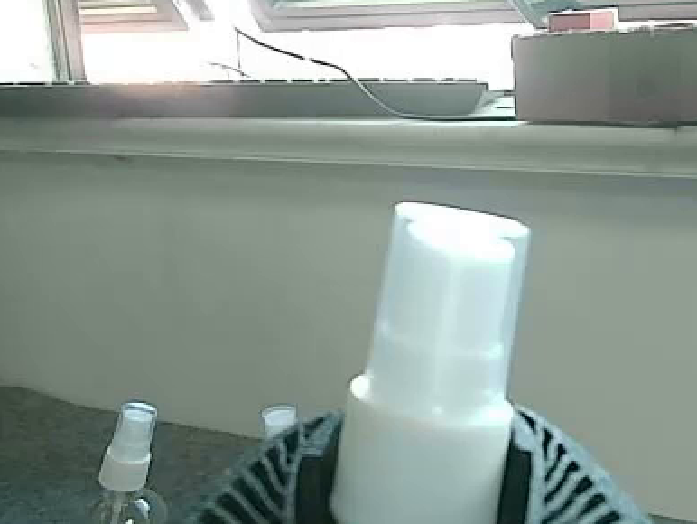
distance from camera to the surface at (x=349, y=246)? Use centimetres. 60.7 centimetres
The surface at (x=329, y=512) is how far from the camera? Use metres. 0.117 metres
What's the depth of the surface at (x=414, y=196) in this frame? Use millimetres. 570 millimetres
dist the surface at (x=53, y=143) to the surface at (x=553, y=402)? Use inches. 17.5 inches
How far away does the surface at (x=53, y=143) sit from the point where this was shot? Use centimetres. 69.2 centimetres
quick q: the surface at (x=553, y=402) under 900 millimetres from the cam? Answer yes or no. yes
